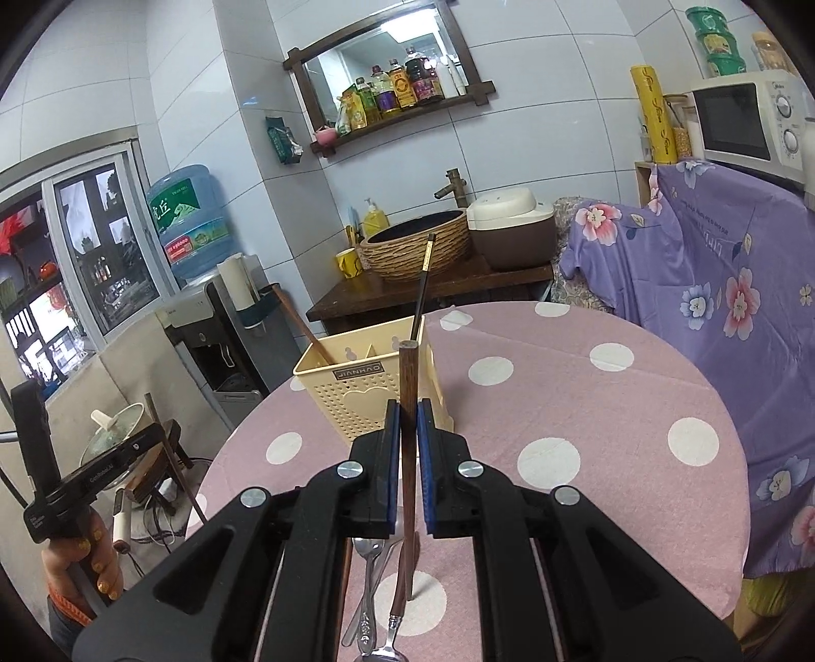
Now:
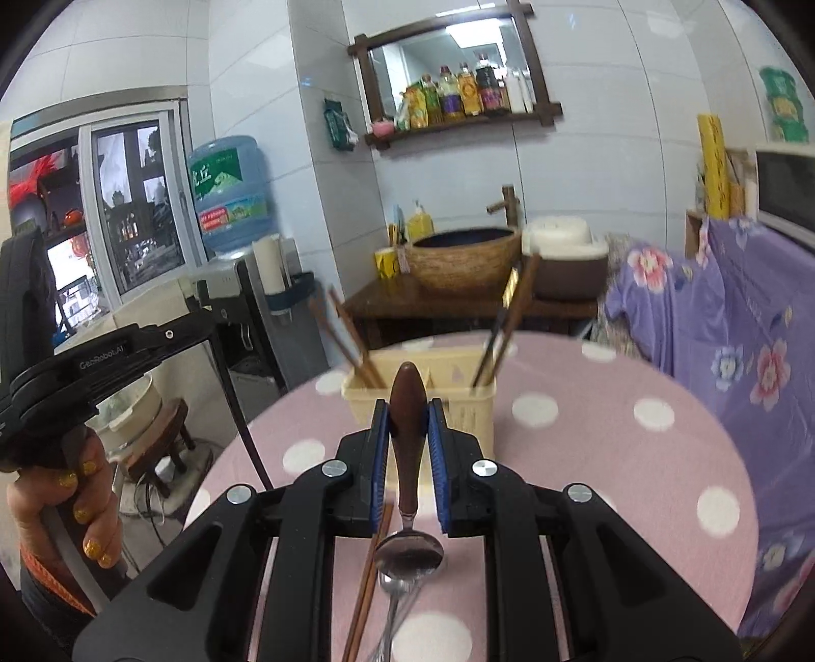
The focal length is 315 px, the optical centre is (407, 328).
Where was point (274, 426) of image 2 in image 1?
[256, 427]
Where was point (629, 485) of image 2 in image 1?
[590, 427]
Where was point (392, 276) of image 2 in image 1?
[356, 274]
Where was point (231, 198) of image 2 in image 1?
[192, 226]
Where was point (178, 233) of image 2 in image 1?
[148, 268]
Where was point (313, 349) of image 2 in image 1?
[290, 354]
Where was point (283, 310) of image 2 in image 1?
[256, 323]
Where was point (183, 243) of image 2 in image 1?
[155, 276]
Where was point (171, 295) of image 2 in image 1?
[151, 328]
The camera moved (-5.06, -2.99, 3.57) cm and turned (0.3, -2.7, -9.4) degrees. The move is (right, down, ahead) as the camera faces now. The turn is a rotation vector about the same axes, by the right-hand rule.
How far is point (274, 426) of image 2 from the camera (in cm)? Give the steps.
Match in image 1: (256, 427)
Lens distortion: too large to triangulate
Depth by eye: about 49.5 cm
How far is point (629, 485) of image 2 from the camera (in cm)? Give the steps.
Match in image 1: (590, 427)
Lens distortion: too large to triangulate
Depth by eye: about 25.8 cm
